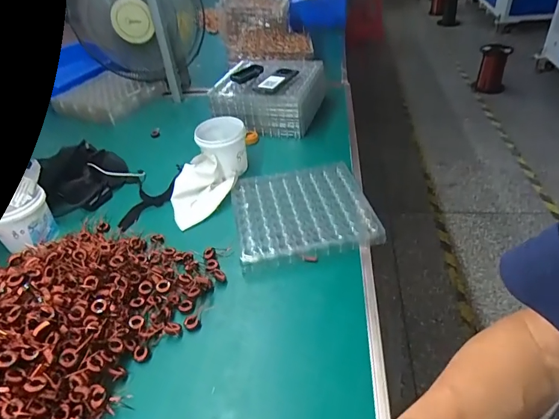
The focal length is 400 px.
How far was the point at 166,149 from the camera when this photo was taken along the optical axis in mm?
1222

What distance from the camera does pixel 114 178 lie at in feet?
3.29

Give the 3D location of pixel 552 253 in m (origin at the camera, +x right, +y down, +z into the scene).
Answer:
(0.205, 0.034, 0.301)

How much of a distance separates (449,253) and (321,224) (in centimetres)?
107.1

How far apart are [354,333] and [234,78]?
780mm

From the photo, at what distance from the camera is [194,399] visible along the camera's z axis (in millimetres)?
583

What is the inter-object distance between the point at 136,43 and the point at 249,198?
72.6 cm

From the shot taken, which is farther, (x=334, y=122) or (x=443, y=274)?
(x=443, y=274)

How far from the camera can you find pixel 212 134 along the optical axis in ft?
3.15

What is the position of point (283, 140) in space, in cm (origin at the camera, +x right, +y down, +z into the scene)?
(1.0, -19.8, 114.1)

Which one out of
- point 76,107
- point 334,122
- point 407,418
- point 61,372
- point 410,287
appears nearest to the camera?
point 407,418

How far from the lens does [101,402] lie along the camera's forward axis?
567 millimetres

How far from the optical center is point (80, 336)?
60.5 centimetres

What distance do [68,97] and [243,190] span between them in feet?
2.78

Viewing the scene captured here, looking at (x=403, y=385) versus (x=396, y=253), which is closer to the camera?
(x=403, y=385)

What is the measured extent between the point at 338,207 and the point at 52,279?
0.55m

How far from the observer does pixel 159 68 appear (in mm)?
1320

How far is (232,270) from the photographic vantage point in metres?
0.76

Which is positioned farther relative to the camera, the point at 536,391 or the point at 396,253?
the point at 396,253

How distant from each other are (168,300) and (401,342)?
97.1cm

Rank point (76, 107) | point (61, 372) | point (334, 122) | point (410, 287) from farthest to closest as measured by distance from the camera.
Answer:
point (410, 287)
point (76, 107)
point (334, 122)
point (61, 372)

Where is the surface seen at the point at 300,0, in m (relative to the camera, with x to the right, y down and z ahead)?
(0.092, -0.918, 1.752)

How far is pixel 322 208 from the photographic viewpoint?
856 mm
